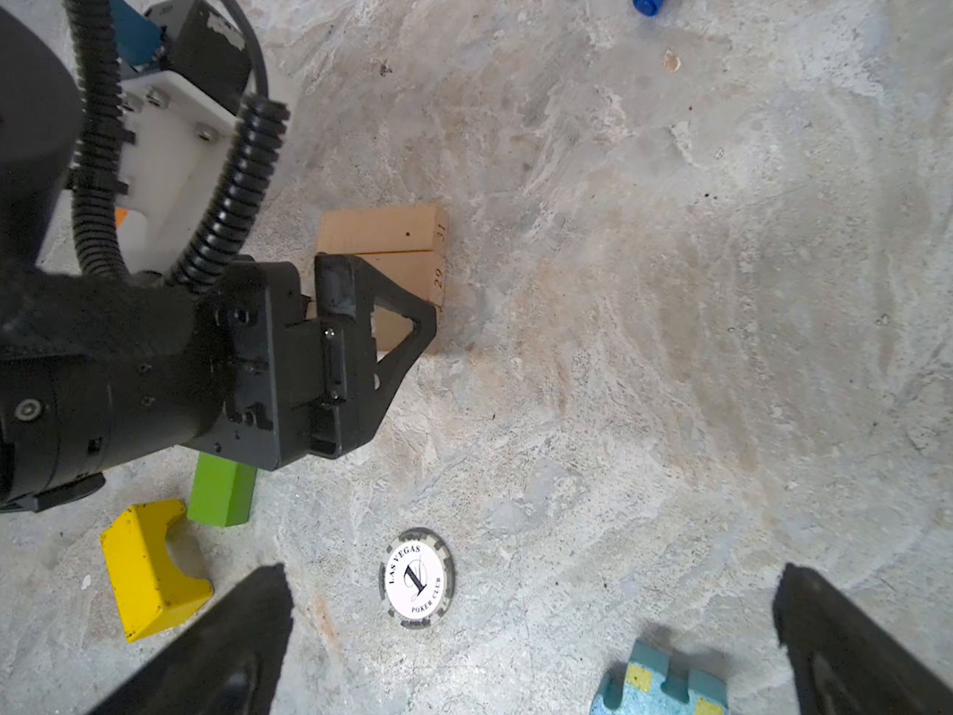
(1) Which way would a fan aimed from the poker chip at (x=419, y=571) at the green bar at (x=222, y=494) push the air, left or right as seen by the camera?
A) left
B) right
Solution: A) left
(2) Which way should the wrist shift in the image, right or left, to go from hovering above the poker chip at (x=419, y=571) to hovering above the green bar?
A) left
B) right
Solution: A) left
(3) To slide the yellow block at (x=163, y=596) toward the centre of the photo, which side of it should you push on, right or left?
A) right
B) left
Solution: B) left
